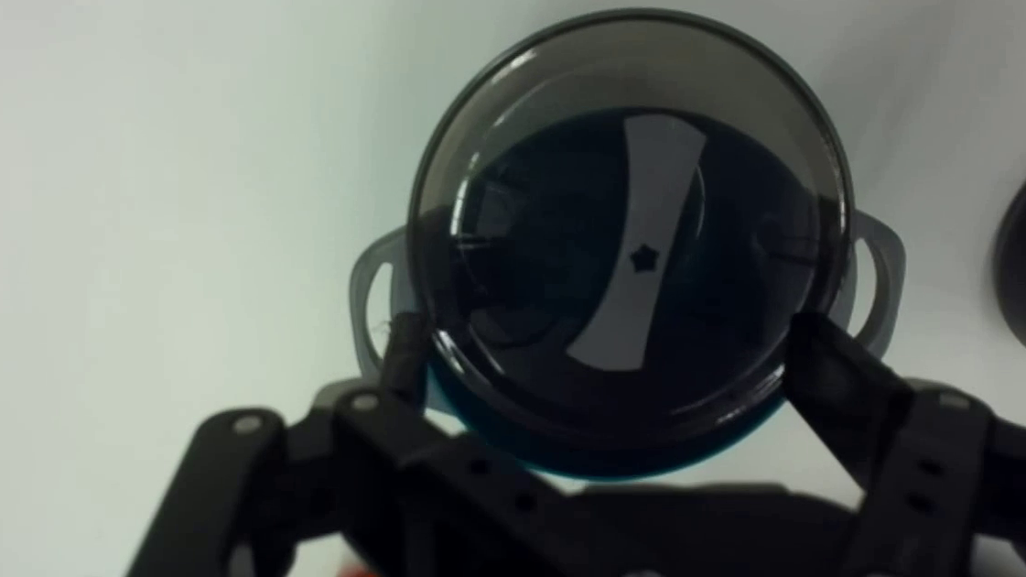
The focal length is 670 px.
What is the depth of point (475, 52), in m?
0.234
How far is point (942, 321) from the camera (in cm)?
27.4
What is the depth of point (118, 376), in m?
0.286
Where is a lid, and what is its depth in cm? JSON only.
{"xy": [631, 229], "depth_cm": 15.6}
